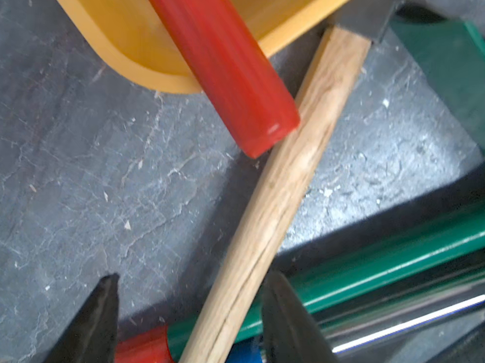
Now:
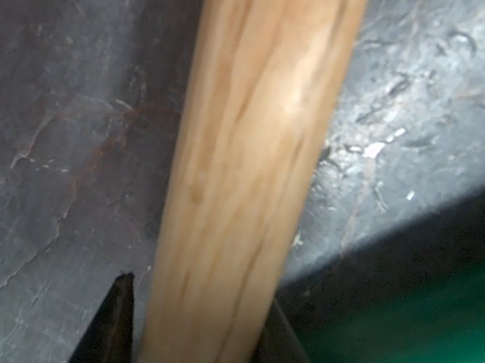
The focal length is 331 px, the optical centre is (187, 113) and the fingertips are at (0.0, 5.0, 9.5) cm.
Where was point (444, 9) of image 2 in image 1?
[355, 143]
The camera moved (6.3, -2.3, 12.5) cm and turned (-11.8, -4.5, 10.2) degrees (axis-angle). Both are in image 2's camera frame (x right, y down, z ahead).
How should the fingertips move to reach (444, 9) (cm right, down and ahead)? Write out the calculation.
In image 1: (355, 143)
Lens distortion: small
Without the rotation = (355, 143) rotated by (11.8, 4.5, -10.2) degrees = (388, 40)
Shift in x = 388 − 444 = -56 px
Pixels from centre = 388 − 187 = 201 px
Depth = (focal length × move right − pixels from centre × move ahead) / shift = (331 × 6.3 − 201 × 12.5) / (-56) = (2085.3 − 2512.5) / (-56) = -427.2 / (-56) = 7.6 cm
Right of the camera ≈ 5.9 cm
Down from the camera ≈ -2.2 cm
Offset = (right, down, depth) − fingertips = (5.9, -2.2, 7.6) − (0.0, 5.0, 9.5) = (5.9, -7.2, -1.9) cm
Between the fingers? no
